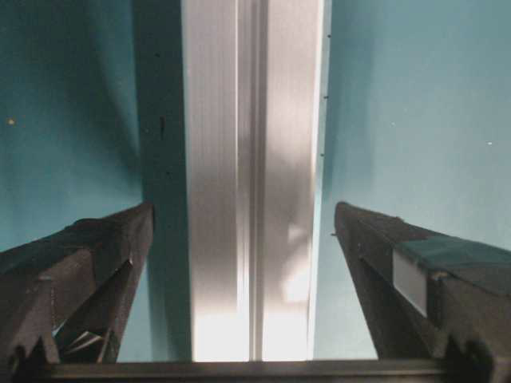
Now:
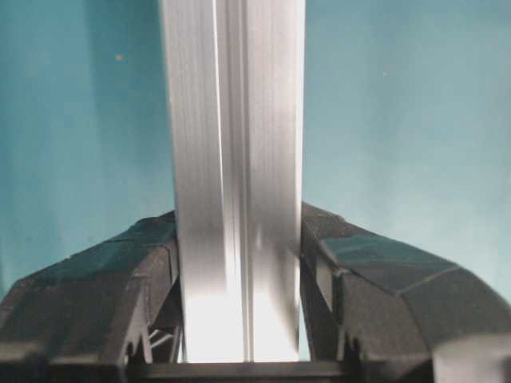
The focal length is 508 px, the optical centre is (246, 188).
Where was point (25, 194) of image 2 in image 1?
out of view
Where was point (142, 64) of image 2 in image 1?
[38, 122]
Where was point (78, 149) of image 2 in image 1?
out of view
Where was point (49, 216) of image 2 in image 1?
out of view
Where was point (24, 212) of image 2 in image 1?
out of view
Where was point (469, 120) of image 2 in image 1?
out of view
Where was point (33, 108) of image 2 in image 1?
out of view
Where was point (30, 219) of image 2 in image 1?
out of view
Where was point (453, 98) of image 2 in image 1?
out of view
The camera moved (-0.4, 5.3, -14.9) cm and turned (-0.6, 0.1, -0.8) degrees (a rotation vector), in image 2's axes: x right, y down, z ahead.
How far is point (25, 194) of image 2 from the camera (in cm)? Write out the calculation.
In image 1: out of view, so can't triangulate
Depth by eye ≈ 34.0 cm
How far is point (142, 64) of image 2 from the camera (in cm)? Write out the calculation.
In image 1: (38, 122)
Lens distortion: small
With the camera's turn undone = (38, 122) rotated by (0.6, -0.1, 0.8) degrees = (38, 114)
Shift in x = 38 − 142 = -104 px
Pixels from centre = 38 − 246 = -208 px
Depth = (focal length × move right − pixels from centre × move ahead) ÷ shift = (508 × (-0.4) − (-208) × (-14.9)) ÷ (-104) = (-203.2 − 3099.2) ÷ (-104) = -3302.4 ÷ (-104) = 31.8 cm
